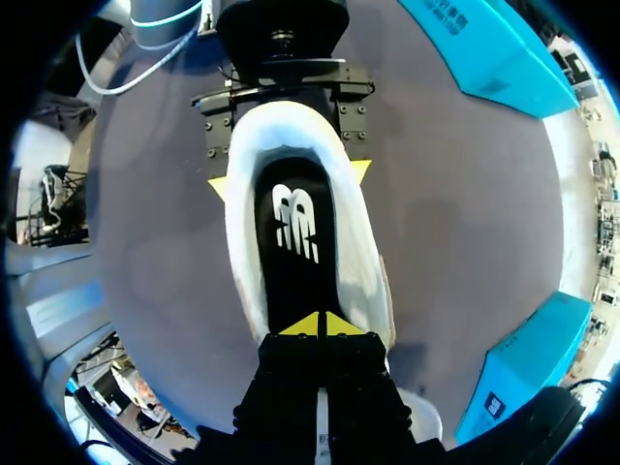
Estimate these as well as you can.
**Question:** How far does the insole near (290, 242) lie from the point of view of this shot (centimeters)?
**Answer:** 14.9 cm

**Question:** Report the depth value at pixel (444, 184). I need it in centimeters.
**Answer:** 19.3 cm

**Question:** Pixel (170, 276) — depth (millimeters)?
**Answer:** 187 mm

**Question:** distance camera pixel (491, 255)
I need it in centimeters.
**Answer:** 20.5 cm

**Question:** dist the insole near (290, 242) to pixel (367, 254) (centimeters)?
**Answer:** 6.3 cm

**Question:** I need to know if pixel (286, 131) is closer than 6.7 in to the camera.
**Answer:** yes

